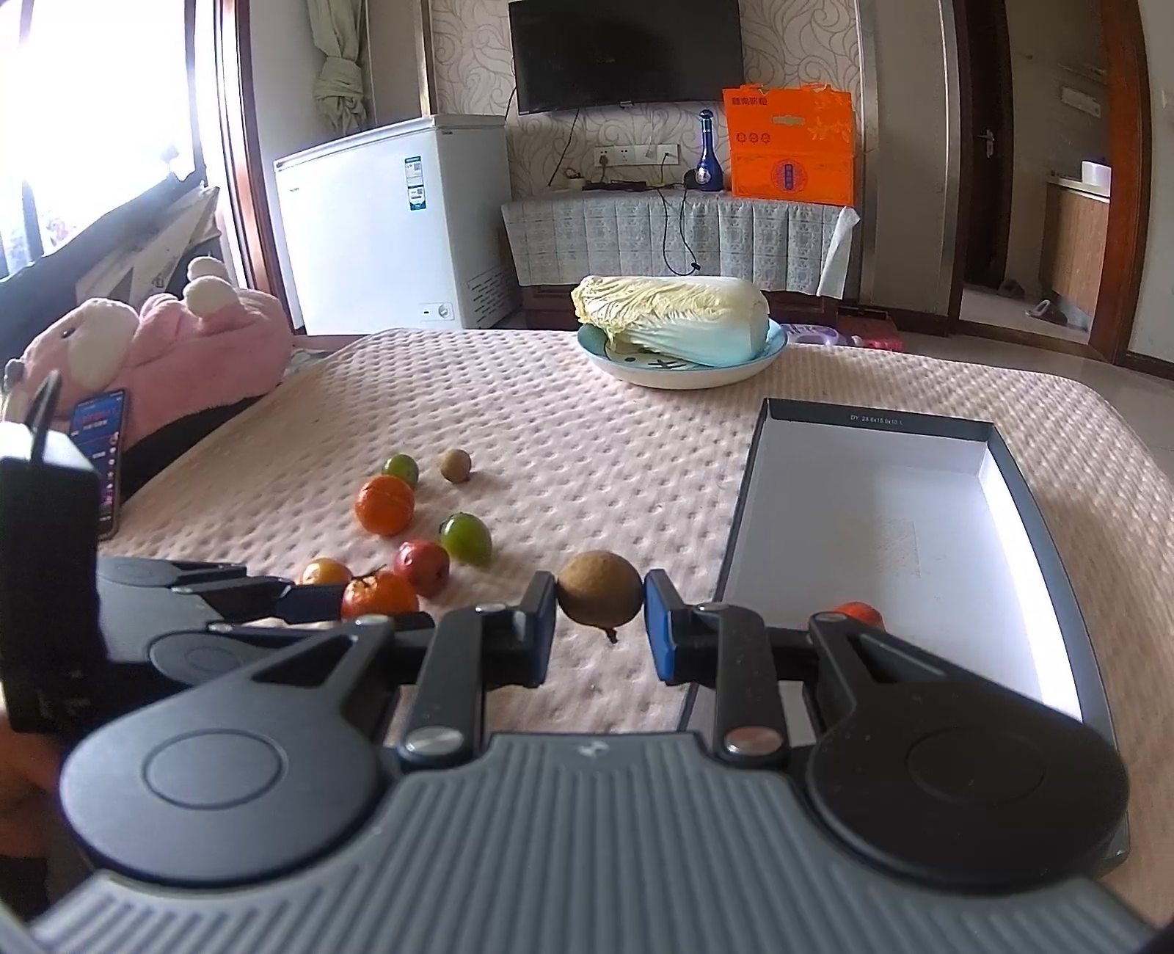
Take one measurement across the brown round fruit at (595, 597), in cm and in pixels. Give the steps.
Real size: about 2.0 cm
Edge pixels: (581, 625), (619, 555)
Apparent size = sqrt((619 - 581)^2 + (625 - 555)^2) = 80 px
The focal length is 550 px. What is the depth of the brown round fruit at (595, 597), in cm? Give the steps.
Depth = focal length * real size / apparent size = 550 * 2.0 / 80 = 13.8 cm
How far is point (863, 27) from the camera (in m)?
1.374
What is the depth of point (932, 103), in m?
1.432
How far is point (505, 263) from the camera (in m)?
2.088
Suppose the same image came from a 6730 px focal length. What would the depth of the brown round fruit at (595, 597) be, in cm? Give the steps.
Depth = focal length * real size / apparent size = 6730 * 2.0 / 80 = 168.2 cm
